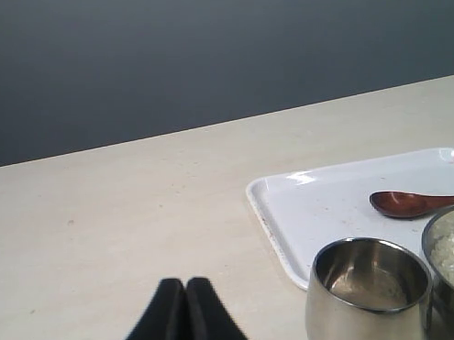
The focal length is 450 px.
Input: If I wanted my jaws lined up with the cup, how far would I slide sideways?
1: 4 inches left 2: 4 inches right
Output: 2
Input: Report the distance the cup lies ahead of the fingertips along the gripper's heading.
1: 5 inches 2: 3 inches
Output: 1
